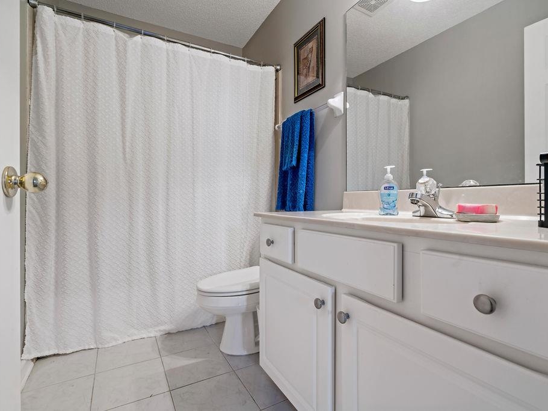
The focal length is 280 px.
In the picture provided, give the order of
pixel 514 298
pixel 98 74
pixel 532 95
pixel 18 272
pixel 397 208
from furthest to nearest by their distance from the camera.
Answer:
1. pixel 98 74
2. pixel 397 208
3. pixel 532 95
4. pixel 18 272
5. pixel 514 298

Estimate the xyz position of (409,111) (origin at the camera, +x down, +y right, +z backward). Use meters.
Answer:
(-0.40, 0.58, -1.20)

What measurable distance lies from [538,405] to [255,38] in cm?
271

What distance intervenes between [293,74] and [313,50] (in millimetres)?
270

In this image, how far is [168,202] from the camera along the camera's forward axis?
6.01ft

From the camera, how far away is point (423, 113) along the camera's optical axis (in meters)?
1.15

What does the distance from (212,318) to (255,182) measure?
40.6 inches

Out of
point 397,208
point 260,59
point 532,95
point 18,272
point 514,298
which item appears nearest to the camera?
point 514,298

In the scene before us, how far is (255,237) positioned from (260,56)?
60.4 inches

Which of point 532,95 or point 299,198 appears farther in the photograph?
point 299,198

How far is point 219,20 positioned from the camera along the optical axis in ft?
7.25

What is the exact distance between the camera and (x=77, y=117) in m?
1.59

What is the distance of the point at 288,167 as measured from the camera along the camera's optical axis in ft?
5.71

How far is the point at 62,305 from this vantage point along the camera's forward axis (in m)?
1.58

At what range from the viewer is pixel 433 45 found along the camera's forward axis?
3.64 feet

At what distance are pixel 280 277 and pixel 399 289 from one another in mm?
542

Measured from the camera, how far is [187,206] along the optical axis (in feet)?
6.17

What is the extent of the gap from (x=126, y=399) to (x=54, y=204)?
3.56ft

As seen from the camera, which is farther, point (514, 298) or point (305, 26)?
point (305, 26)

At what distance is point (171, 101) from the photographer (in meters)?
1.83

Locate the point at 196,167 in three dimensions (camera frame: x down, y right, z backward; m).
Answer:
(-0.26, -0.53, -1.90)

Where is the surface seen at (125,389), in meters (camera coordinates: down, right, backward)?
(0.88, -0.71, -1.31)

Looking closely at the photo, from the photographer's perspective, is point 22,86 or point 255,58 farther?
point 255,58
